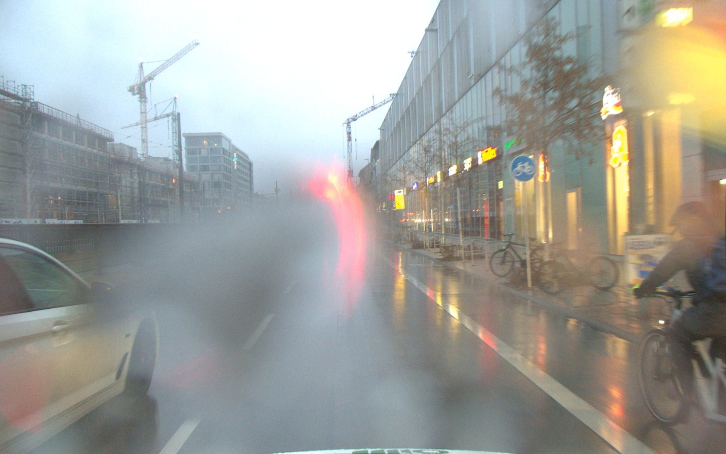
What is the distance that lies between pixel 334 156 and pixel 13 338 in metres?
39.3

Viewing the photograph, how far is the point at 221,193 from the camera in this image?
63.4 meters

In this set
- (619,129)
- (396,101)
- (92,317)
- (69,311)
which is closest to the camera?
(69,311)

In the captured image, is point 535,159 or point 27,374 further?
point 535,159

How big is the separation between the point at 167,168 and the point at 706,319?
142ft

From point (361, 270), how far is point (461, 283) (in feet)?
94.0

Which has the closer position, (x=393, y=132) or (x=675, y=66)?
(x=675, y=66)

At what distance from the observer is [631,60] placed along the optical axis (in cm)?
914

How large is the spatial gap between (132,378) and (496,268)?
33.5 feet

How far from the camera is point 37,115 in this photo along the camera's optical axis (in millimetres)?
23589

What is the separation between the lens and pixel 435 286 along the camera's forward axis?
4223cm

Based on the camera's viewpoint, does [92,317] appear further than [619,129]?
No

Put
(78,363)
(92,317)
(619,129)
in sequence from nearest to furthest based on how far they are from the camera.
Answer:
(78,363) < (92,317) < (619,129)

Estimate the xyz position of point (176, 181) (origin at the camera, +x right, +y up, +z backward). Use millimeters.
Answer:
(-13928, 2912, -44082)

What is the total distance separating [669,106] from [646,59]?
2.49 feet

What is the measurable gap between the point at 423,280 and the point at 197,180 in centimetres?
2300

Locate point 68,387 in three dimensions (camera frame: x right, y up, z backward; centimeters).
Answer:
(-195, -102, -397)

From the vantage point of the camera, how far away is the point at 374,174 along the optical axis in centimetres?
4251

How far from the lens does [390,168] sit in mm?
42472

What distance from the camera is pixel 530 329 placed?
13.7 metres

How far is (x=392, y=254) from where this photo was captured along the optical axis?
1676 inches

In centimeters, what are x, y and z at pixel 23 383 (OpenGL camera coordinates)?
(-190, -84, -336)

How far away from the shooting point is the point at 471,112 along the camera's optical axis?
14.0m
